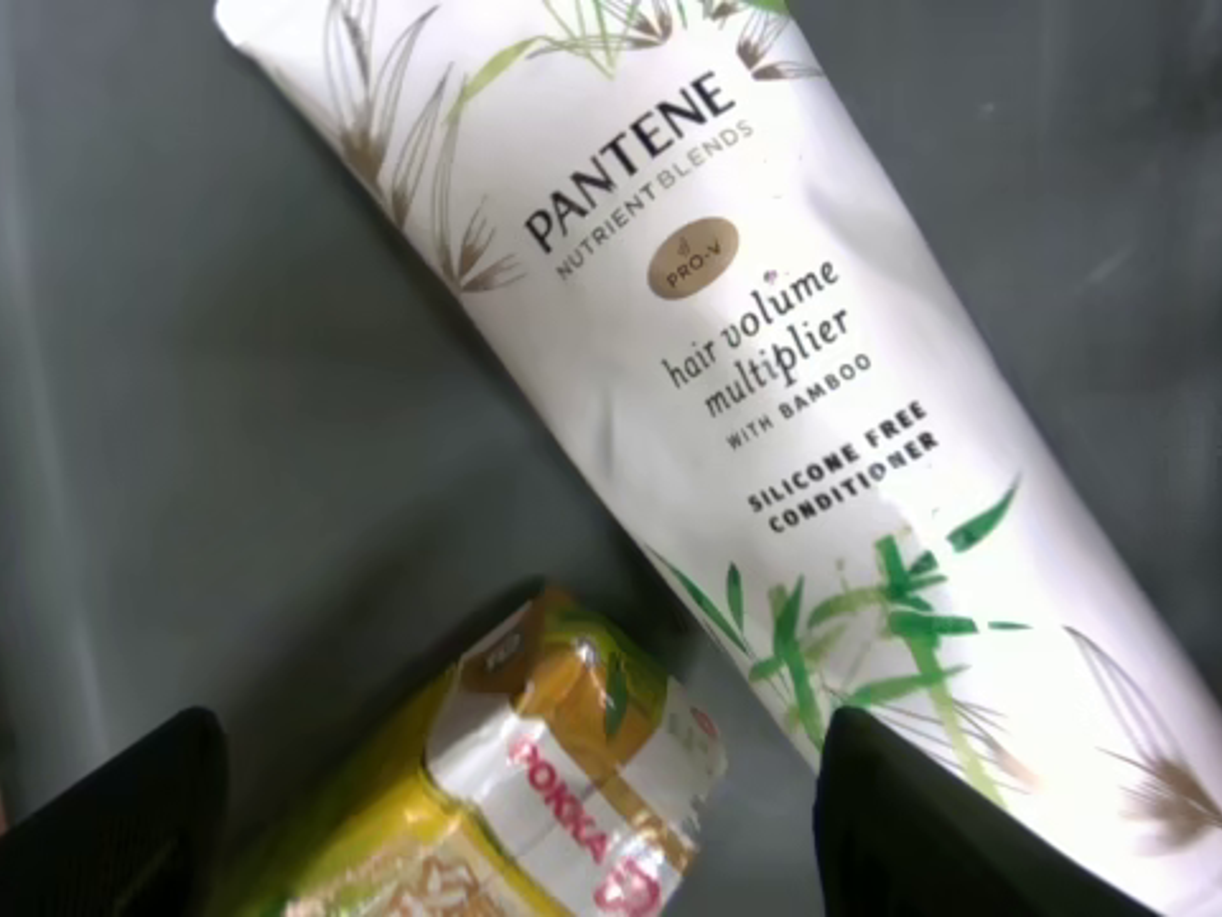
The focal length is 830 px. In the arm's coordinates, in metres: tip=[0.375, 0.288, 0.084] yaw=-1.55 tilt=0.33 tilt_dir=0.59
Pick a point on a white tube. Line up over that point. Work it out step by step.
White tube: at (609, 154)
Where the gripper would land: (541, 640)
Error right in the image ≈ 0.009 m
Error up in the image ≈ 0.072 m
Image right, in the arm's axes = (cos(yaw), sin(yaw)) = (cos(-1.55), sin(-1.55)) = (0.021, -1.000)
Image up, in the arm's axes = (-sin(yaw), cos(yaw)) = (1.000, 0.021)
Move = error right · image right + error up · image up = 0.009 · (0.021, -1.000) + 0.072 · (1.000, 0.021) = (0.072, -0.007) m
Target = tip + move = (0.375, 0.288) + (0.072, -0.007) = (0.447, 0.281) m
Distance to move = √(0.072² + (-0.007)²) = 0.072 m
Lined up before moving (within 0.02 m)? 0.072 ≥ 0.02, so no
